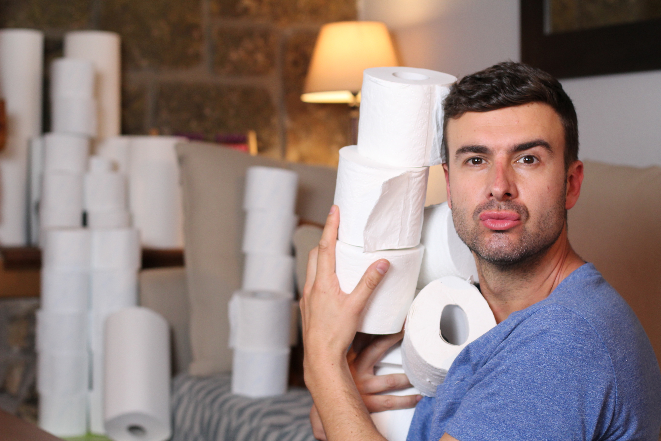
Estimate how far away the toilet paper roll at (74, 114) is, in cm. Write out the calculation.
Edges: (51, 116), (96, 116)
Actual span ≈ 15.9 cm
Apparent span = 96 - 51 = 45 px
Focal length ≈ 620 px
Distance = focal length · actual span / apparent span = 620 · 15.9 / 45 = 219.1 cm
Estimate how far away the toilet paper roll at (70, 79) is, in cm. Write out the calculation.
Edges: (51, 77), (94, 77)
Actual span ≈ 15.3 cm
Apparent span = 94 - 51 = 43 px
Distance = focal length · actual span / apparent span = 620 · 15.3 / 43 = 220.6 cm
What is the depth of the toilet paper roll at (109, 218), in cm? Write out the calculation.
Edges: (87, 219), (130, 217)
Actual span ≈ 14.8 cm
Apparent span = √((130 - 87)² + (219 - 217)²) = 43 px
Distance = focal length · actual span / apparent span = 620 · 14.8 / 43 = 213.4 cm
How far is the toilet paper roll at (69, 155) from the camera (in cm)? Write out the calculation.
Edges: (44, 152), (88, 152)
Actual span ≈ 15.2 cm
Apparent span = 88 - 44 = 44 px
Distance = focal length · actual span / apparent span = 620 · 15.2 / 44 = 214.2 cm
